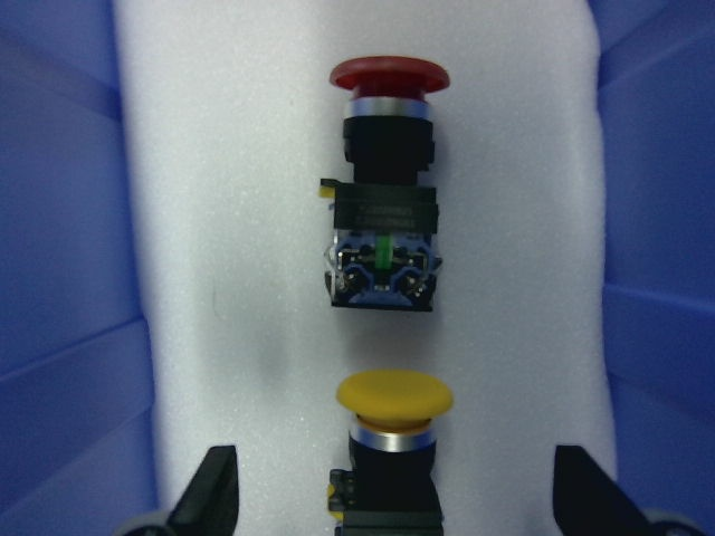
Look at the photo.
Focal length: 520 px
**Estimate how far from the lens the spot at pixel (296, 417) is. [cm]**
19.4 cm

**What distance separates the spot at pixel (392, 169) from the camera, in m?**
0.161 m

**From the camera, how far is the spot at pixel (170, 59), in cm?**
18.5 cm

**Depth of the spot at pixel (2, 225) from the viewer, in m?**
0.124 m

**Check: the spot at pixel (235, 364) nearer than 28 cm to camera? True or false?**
true

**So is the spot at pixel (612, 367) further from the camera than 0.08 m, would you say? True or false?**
true

